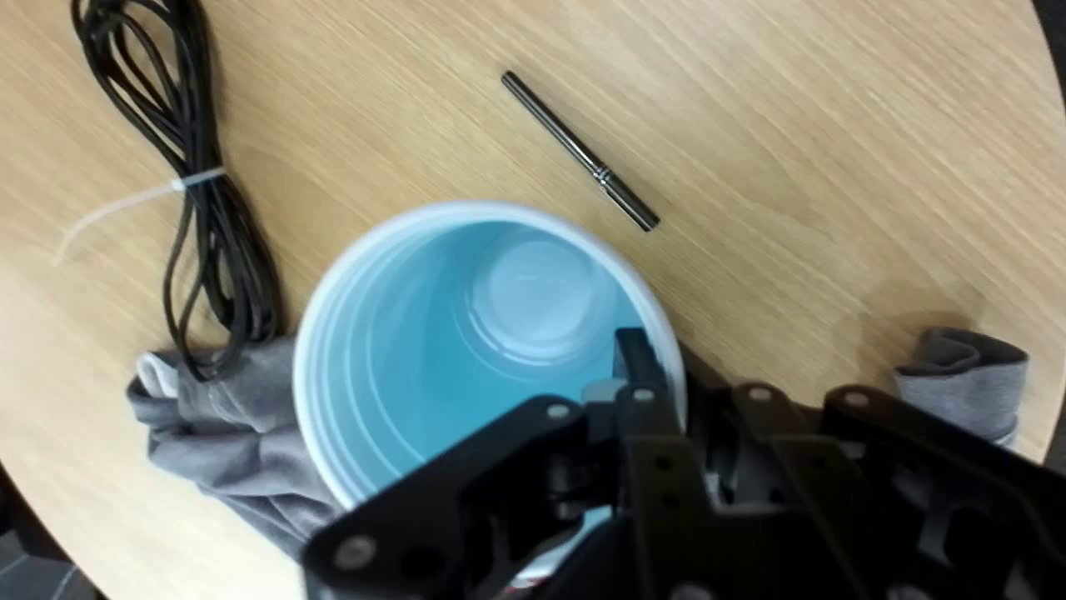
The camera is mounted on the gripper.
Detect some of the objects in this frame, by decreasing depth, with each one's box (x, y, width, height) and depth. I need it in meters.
1. gray cloth: [127, 338, 217, 219]; 0.500 m
2. black cable bundle: [72, 0, 209, 381]; 0.448 m
3. black metal pen: [501, 71, 159, 161]; 0.386 m
4. gray cloth: [894, 328, 135, 117]; 0.340 m

